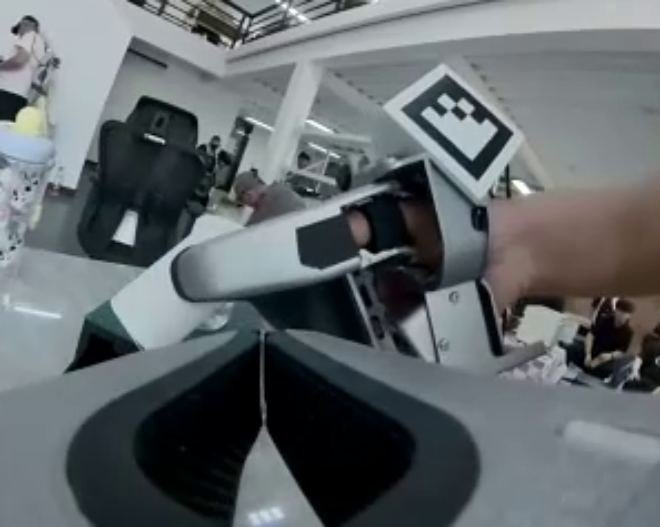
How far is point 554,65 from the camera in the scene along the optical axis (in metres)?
2.308

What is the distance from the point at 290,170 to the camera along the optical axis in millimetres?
3454

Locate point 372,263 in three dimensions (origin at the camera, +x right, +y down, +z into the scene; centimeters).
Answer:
(1.9, 0.0, 15.7)

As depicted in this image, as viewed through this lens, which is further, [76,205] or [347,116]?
[347,116]

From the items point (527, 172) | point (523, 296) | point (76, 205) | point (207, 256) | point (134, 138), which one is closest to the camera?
point (207, 256)

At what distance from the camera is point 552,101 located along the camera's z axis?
2.857 m

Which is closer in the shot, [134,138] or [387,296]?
[387,296]

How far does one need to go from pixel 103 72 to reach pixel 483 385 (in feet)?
12.839

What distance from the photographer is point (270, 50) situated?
12.278 feet

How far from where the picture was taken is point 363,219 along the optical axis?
156 mm

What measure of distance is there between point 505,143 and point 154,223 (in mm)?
1531

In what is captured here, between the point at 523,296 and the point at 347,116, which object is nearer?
the point at 523,296

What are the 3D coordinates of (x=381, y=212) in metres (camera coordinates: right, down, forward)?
(0.024, -0.023, 0.159)

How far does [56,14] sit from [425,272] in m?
3.905

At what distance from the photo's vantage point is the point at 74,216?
2432mm

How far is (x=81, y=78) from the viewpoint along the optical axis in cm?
240.6

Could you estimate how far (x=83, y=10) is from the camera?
2095mm

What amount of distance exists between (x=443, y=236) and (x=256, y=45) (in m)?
4.865

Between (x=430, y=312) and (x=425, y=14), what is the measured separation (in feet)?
9.365

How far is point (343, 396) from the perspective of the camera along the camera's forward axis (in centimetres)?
8.3

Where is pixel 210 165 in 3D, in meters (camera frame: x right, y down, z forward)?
(-0.522, -0.416, 1.355)

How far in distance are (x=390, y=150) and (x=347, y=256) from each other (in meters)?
0.065

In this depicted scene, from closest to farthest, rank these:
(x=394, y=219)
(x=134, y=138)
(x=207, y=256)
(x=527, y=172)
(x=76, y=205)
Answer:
(x=207, y=256), (x=394, y=219), (x=134, y=138), (x=76, y=205), (x=527, y=172)
